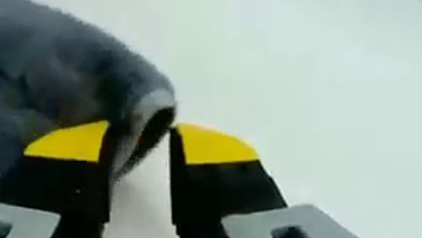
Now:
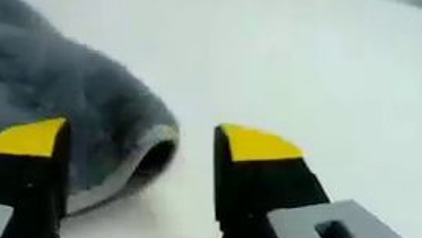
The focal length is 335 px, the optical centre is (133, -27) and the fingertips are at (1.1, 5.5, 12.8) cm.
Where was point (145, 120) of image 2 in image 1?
[139, 85]
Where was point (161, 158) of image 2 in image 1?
[158, 127]
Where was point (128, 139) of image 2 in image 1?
[124, 108]
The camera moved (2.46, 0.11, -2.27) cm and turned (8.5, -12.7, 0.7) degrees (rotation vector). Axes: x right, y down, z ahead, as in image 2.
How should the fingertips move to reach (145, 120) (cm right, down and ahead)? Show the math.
Same point in image 1: (139, 85)
Lens distortion: significant, but it mostly cancels in the depth
Without the rotation = (139, 85) rotated by (-8.5, 12.7, -0.7) degrees = (220, 148)
Parallax in x = 220 − 145 = 75 px
Pixels from centre = 220 − 133 = 87 px
Depth = (focal length × move right − pixels from centre × move ahead) / parallax = (335 × 2.46 − 87 × (-2.27)) / 75 = (824.1 − (-197.49)) / 75 = 1021.59 / 75 = 13.6 cm
Right of the camera ≈ 0.5 cm
Down from the camera ≈ 6.4 cm
From the fingertips = (right, down, depth) − fingertips = (0.5, 6.4, 13.6) − (1.1, 5.5, 12.8) = (-0.6, 0.9, 0.8) cm
Between the fingers? maybe
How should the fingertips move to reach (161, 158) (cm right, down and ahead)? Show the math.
Same point in image 1: (158, 127)
Lens distortion: significant, but it mostly cancels in the depth
Without the rotation = (158, 127) rotated by (-8.5, 12.7, -0.7) degrees = (244, 200)
Parallax in x = 244 − 161 = 83 px
Pixels from centre = 244 − 133 = 111 px
Depth = (focal length × move right − pixels from centre × move ahead) / parallax = (335 × 2.46 − 111 × (-2.27)) / 83 = (824.1 − (-251.97)) / 83 = 1076.07 / 83 = 13.0 cm
Right of the camera ≈ 1.2 cm
Down from the camera ≈ 8.1 cm
From the fingertips = (right, down, depth) − fingertips = (1.2, 8.1, 13.0) − (1.1, 5.5, 12.8) = (0.1, 2.6, 0.2) cm
Between the fingers? no
